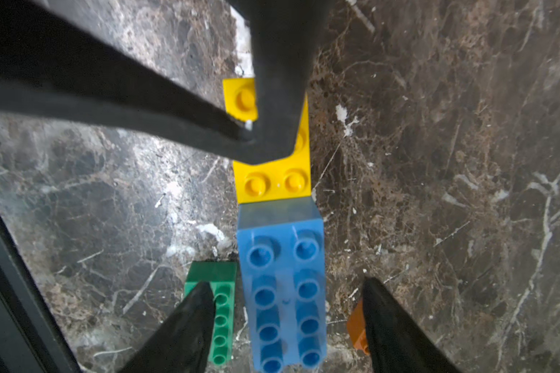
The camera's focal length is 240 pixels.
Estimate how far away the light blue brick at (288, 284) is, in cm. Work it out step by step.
True span ≈ 3.1 cm
Endpoints: (243, 289), (325, 281)
Apparent span = √((325 − 243)² + (289 − 281)²) = 82 px
Distance = focal length × true span ÷ apparent span = 240 × 3.1 ÷ 82 = 9.1 cm
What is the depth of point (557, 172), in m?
0.195
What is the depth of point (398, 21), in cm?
14.9
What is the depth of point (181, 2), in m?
0.131
